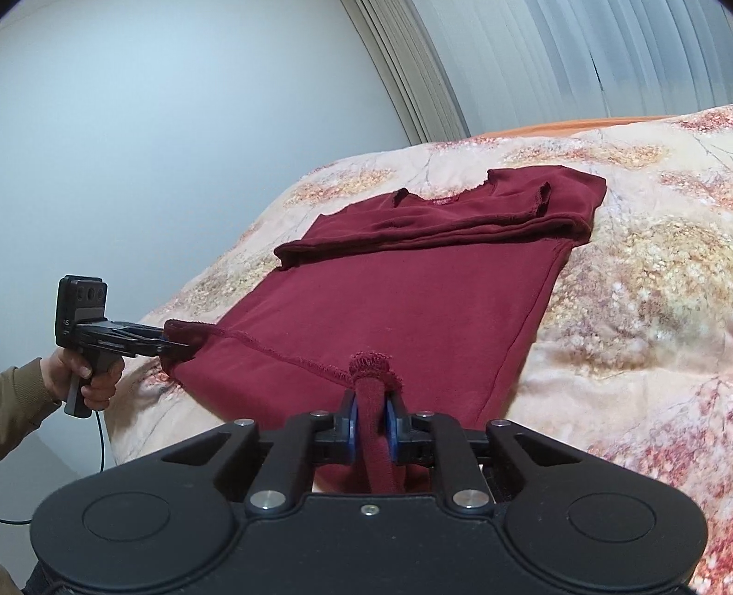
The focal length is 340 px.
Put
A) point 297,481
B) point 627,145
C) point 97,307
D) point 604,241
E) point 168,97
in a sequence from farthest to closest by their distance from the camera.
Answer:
point 168,97 > point 627,145 > point 97,307 > point 604,241 > point 297,481

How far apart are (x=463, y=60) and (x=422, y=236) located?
2.582m

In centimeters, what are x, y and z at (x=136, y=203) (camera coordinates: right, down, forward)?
(-107.4, -45.7, 132.9)

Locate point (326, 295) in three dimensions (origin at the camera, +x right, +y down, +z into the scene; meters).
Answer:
(-0.043, -0.003, 0.378)

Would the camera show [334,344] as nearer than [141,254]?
Yes

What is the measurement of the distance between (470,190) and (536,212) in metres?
0.199

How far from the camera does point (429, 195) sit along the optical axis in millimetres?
531

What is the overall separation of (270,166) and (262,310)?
171.7cm

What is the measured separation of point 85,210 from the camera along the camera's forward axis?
1.144 m

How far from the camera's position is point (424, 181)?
0.592 meters

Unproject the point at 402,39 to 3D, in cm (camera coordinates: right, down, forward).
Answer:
(27.9, -210.8, 224.1)

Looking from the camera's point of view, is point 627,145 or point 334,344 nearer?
point 334,344

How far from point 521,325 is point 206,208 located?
1735 millimetres

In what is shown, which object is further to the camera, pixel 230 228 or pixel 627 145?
pixel 230 228

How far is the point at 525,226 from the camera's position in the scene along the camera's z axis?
0.957ft

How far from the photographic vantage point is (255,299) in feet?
1.491

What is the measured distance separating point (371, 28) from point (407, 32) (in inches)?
13.00

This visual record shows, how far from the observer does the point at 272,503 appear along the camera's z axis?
0.171 feet

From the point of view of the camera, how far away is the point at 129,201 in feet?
4.274

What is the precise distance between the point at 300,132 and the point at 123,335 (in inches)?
79.89

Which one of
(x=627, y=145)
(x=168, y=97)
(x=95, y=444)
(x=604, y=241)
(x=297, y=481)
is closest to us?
(x=297, y=481)

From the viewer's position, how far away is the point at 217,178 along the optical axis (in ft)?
5.374

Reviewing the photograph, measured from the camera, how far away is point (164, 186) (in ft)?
4.679
